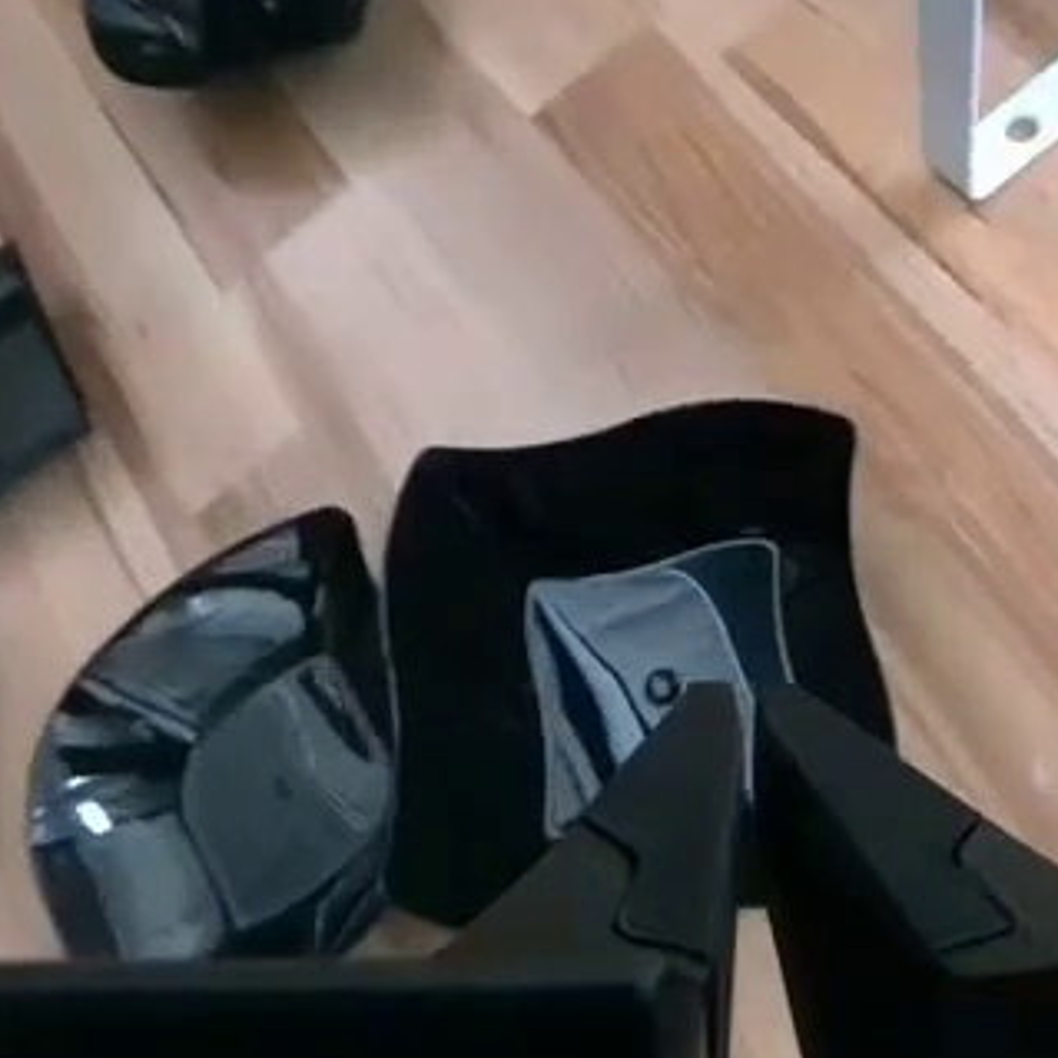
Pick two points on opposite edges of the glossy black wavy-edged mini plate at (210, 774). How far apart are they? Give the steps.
True size ≈ 7.0 cm
Opposite edges: (45, 738), (389, 729)
Size in pixels = sqrt((389 - 45)^2 + (738 - 729)^2) = 344 px
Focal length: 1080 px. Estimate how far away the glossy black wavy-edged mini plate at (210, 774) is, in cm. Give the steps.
Distance from the camera = focal length * true size / size in pixels = 1080 * 7.0 / 344 = 22.0 cm
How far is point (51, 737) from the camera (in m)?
0.22
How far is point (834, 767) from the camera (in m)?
0.08
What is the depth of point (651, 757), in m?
0.09
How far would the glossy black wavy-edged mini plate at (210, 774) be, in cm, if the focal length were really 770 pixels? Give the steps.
Distance from the camera = focal length * true size / size in pixels = 770 * 7.0 / 344 = 15.7 cm
